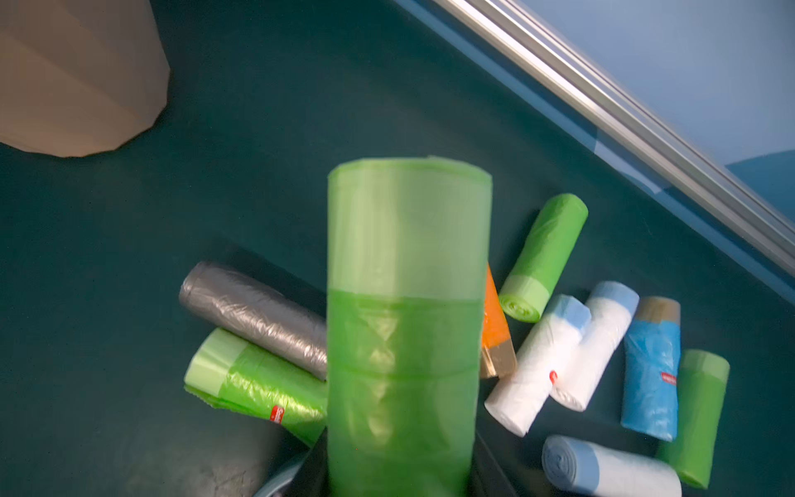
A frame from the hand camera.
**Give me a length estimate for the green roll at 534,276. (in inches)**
5.9 inches

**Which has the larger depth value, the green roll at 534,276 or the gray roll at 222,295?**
The green roll

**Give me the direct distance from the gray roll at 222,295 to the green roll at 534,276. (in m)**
0.284 meters

